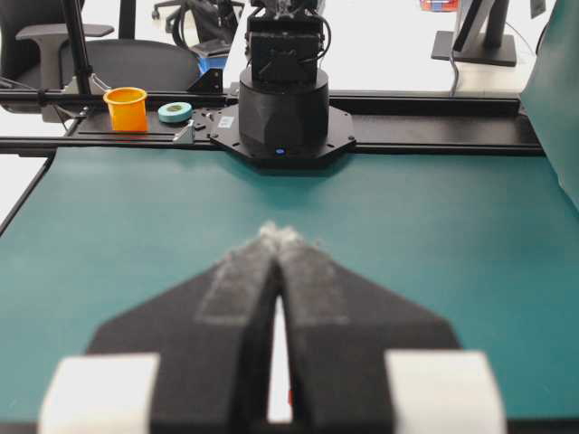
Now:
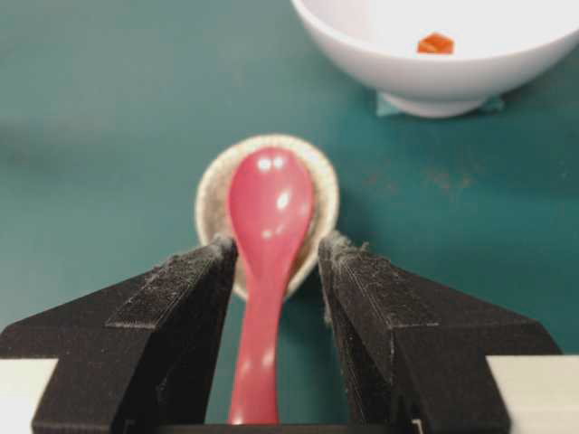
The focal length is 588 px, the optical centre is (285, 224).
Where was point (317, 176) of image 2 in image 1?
out of view
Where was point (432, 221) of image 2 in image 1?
out of view
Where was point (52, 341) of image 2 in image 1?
on the gripper
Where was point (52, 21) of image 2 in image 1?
[16, 309]
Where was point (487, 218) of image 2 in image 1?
out of view
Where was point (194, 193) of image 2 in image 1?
out of view
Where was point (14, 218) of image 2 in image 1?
out of view
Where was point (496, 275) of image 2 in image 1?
out of view
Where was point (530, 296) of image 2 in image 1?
out of view
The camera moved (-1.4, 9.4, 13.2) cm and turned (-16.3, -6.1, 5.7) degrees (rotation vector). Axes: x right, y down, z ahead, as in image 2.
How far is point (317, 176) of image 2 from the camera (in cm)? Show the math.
Same point in image 1: out of view, so can't triangulate
Depth: about 27.2 cm
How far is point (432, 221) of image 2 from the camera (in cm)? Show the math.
Same point in image 1: out of view, so can't triangulate
Depth: about 27.8 cm
